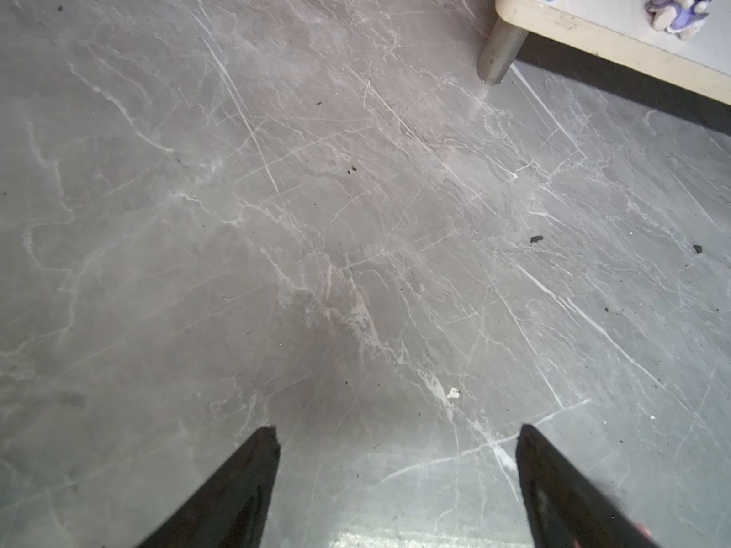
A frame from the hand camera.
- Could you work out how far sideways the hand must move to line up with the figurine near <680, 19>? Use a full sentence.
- In the left-right direction, the figurine near <680, 19> is displaced from the claw by 18.2 cm right.
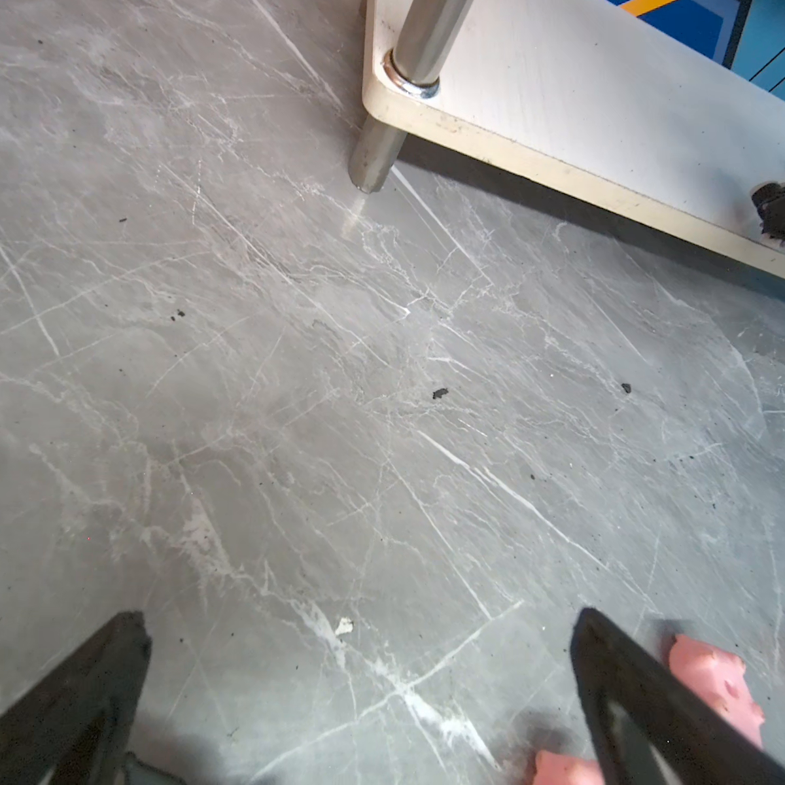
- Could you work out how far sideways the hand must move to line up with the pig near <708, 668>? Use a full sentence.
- In the left-right direction, the pig near <708, 668> is displaced from the claw by 16.8 cm right.
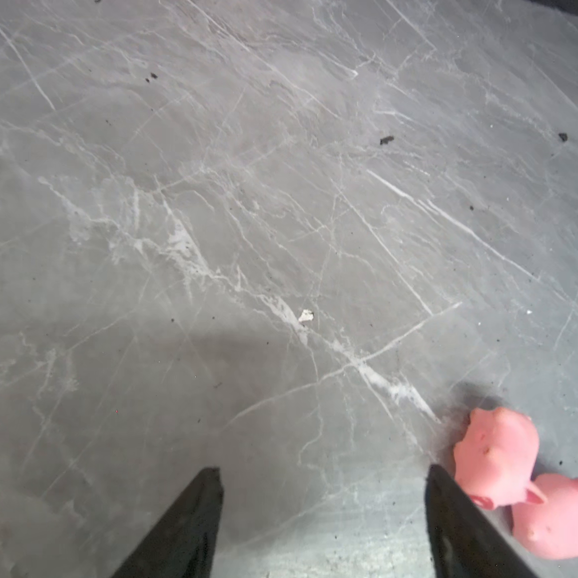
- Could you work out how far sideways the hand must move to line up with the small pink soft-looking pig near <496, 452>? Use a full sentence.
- In the left-right direction, the small pink soft-looking pig near <496, 452> is displaced from the claw by 7.7 cm right.
